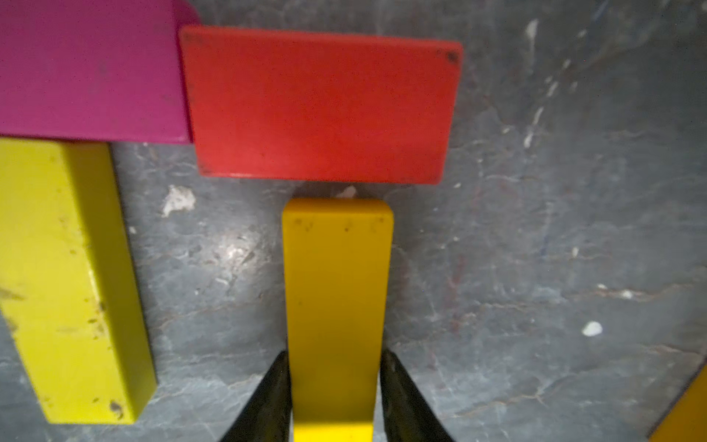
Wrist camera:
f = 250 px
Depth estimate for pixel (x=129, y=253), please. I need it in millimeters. 79 millimeters
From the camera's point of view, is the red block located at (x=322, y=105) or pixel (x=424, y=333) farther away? pixel (x=424, y=333)
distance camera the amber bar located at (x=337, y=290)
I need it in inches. 2.9 inches
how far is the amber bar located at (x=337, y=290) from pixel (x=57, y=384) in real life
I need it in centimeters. 9.5 centimeters
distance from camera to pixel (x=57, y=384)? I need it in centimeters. 7.9 centimeters
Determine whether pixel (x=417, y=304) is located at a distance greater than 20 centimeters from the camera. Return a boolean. false
